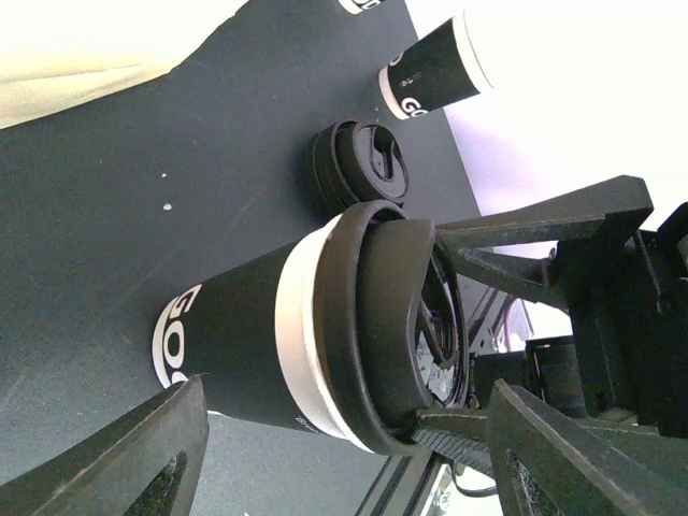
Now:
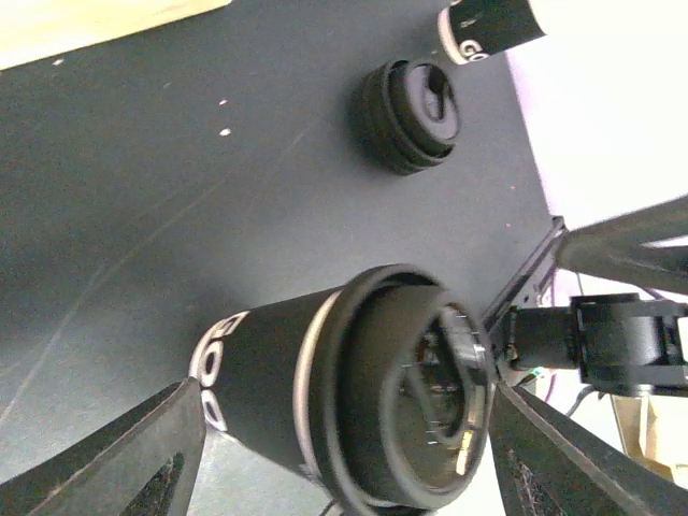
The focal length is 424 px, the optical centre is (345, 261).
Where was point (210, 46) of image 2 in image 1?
[148, 119]
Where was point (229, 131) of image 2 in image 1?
[172, 205]
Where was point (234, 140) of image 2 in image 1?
[178, 214]
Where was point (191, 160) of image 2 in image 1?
[130, 240]
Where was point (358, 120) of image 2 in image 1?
[307, 182]
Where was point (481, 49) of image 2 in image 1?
[420, 106]
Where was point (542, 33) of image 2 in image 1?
[476, 91]
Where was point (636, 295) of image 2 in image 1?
hidden
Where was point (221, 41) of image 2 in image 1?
[161, 112]
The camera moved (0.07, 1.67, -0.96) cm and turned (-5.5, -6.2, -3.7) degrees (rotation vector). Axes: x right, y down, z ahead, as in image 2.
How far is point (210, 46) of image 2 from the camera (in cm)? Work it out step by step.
Same point in image 1: (148, 119)
Lens distortion: small
Without the rotation = (148, 119) rotated by (5.5, 6.2, 3.7) degrees = (206, 68)
Parallax in y = 68 - 46 = 22 px
Pixels from centre = 68 - 261 = -193 px
Depth = (focal length * move down - pixels from centre * move ahead) / parallax = (424 * 1.67 - (-193) * (-0.96)) / 22 = (708.08 - 185.28) / 22 = 522.8 / 22 = 23.8 cm
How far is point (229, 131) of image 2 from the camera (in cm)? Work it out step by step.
Same point in image 1: (172, 205)
Lens distortion: small
Without the rotation = (172, 205) rotated by (5.5, 6.2, 3.7) degrees = (226, 156)
Parallax in y = 156 - 131 = 25 px
Pixels from centre = 156 - 261 = -105 px
Depth = (focal length * move down - pixels from centre * move ahead) / parallax = (424 * 1.67 - (-105) * (-0.96)) / 25 = (708.08 - 100.8) / 25 = 607.28 / 25 = 24.3 cm
